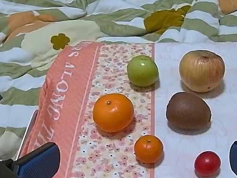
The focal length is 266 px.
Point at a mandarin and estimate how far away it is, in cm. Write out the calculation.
Pixel: (148, 148)
Edges: (134, 149), (163, 149)
Apparent size = 163 - 134 = 29 px
Physical size ~ 3.6 cm
Distance = focal length * physical size / apparent size = 266 * 3.6 / 29 = 33.0 cm
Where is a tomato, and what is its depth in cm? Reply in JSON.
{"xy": [207, 163], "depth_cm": 30.7}
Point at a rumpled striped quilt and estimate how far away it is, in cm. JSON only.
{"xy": [110, 8], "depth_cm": 102.7}
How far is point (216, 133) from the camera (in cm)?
36.7
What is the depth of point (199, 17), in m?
0.889
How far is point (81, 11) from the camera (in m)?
1.046
